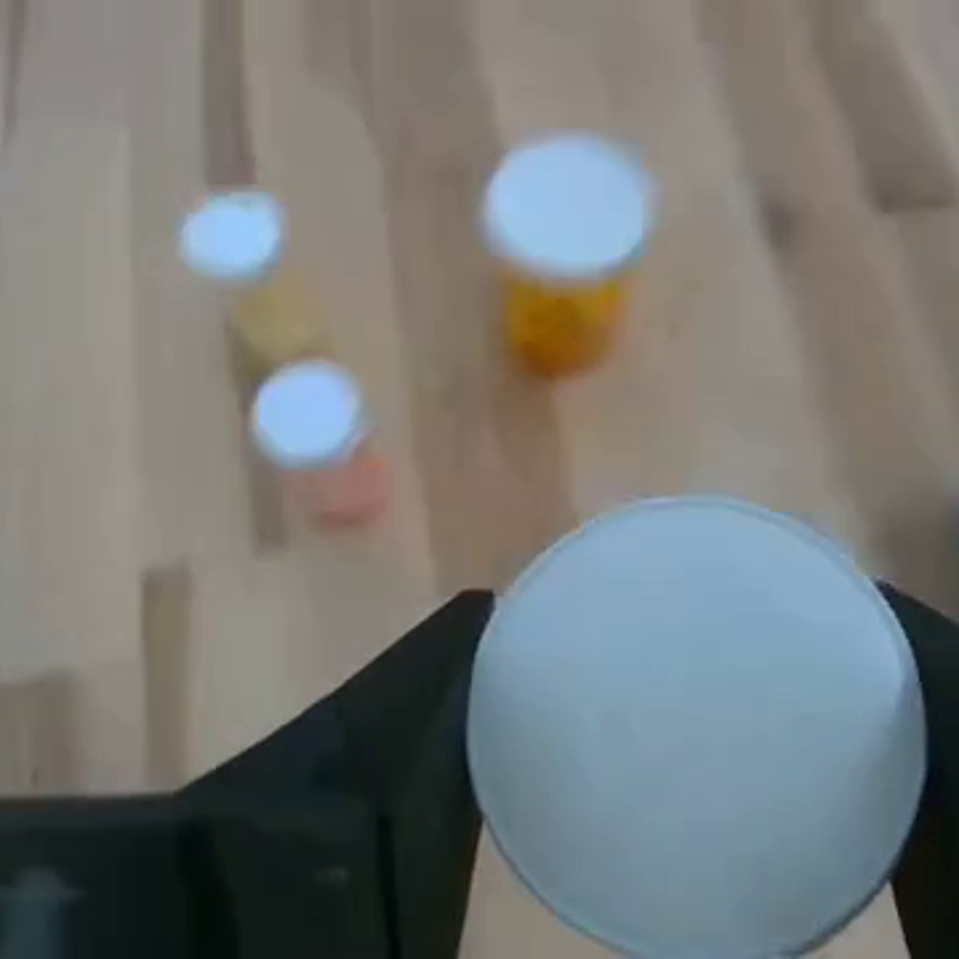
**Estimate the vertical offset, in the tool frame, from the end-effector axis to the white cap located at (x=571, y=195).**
up: 1.8 inches

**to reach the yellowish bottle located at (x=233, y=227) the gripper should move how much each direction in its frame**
left: 4.0 inches, then up: 1.5 inches, then forward: 5.6 inches

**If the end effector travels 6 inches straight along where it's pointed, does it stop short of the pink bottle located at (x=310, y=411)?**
no

